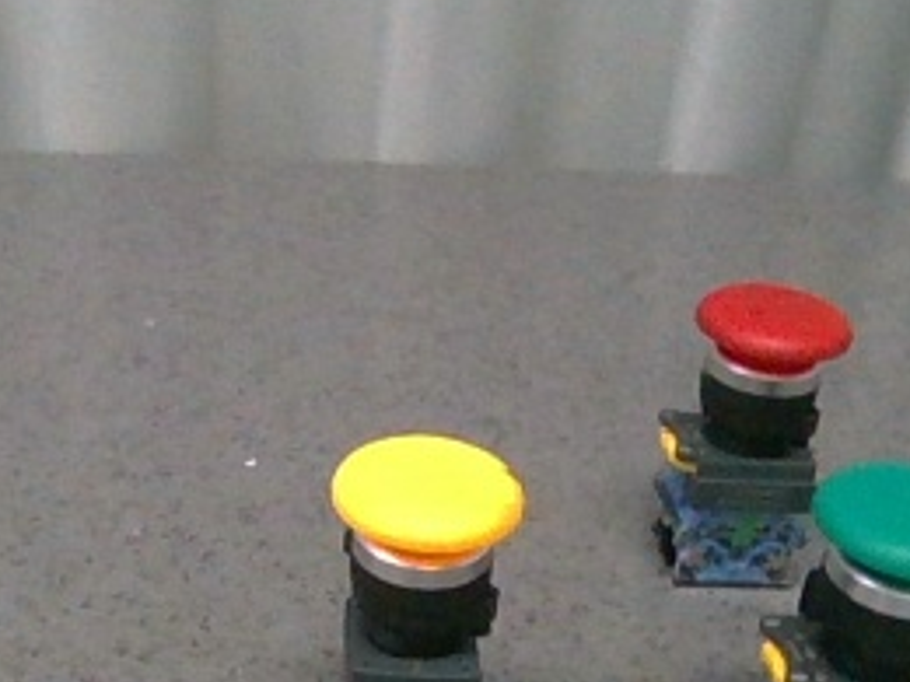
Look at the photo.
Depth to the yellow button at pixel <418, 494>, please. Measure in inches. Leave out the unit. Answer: 10.8
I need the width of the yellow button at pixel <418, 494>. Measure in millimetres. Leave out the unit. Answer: 37
